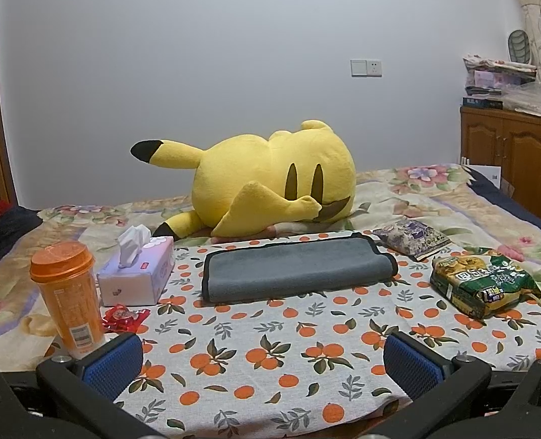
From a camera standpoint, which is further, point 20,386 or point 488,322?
point 488,322

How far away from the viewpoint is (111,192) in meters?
1.89

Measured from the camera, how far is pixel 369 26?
1779mm

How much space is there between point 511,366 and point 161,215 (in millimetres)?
935

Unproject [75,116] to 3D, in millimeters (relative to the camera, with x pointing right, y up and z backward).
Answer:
(-1020, 561, -1731)

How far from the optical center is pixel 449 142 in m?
2.02

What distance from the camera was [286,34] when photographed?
175.4 cm

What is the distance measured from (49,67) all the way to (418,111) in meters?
2.03

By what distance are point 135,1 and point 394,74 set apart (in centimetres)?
141.8

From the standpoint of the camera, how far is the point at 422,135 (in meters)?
1.99

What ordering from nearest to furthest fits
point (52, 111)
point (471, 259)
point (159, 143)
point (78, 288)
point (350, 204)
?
point (78, 288), point (471, 259), point (159, 143), point (350, 204), point (52, 111)

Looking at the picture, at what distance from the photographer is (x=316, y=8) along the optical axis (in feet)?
5.66

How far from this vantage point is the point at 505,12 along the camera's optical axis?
174.5cm

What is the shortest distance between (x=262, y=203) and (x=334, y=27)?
1.44 meters

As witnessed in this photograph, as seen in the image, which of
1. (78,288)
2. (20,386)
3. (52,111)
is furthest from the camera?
(52,111)

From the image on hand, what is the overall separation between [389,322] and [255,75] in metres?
1.61

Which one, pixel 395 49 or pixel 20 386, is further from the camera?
pixel 395 49

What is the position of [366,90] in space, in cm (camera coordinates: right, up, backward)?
(51.0, 69.6, -188.5)

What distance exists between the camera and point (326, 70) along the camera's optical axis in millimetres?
1833

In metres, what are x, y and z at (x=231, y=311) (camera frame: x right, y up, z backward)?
(-0.054, -0.128, -0.514)

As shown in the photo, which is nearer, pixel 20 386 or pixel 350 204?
pixel 20 386

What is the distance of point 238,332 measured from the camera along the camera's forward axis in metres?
0.47

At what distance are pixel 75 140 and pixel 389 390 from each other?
1937mm
